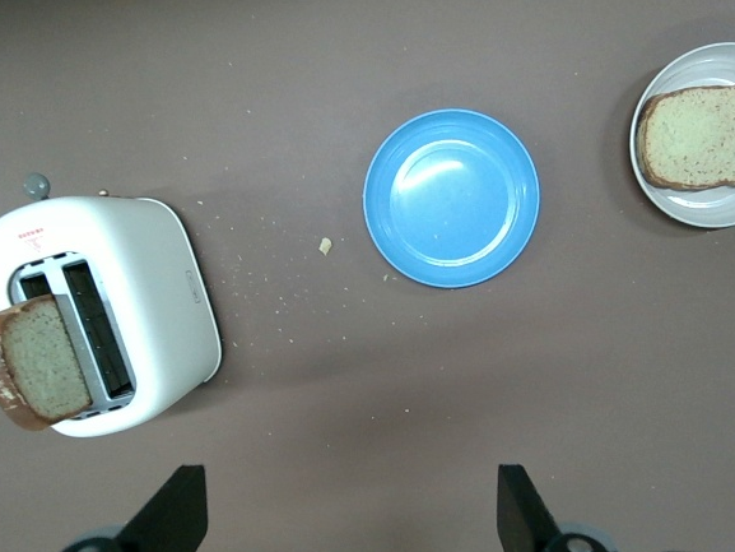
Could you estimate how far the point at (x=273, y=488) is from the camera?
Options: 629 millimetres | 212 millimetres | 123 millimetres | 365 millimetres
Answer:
629 millimetres
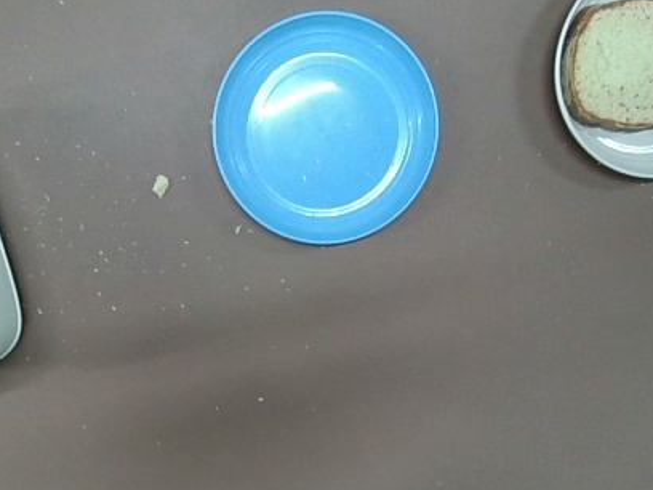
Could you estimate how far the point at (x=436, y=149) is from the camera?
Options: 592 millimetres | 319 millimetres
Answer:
592 millimetres
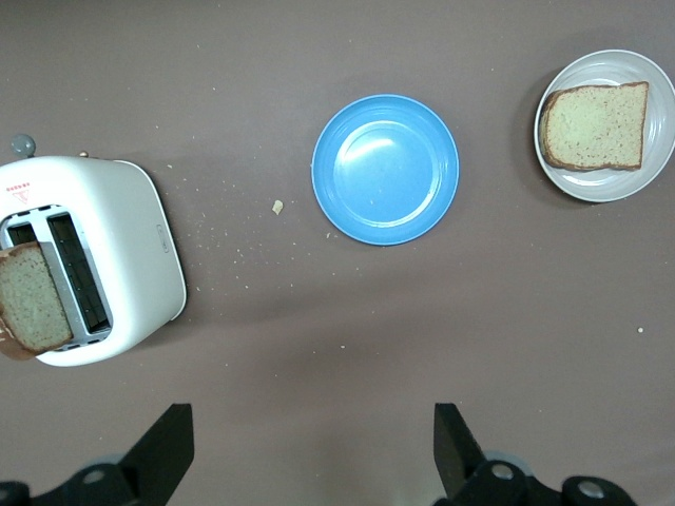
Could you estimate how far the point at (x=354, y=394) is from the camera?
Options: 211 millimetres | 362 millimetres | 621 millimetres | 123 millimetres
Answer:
621 millimetres
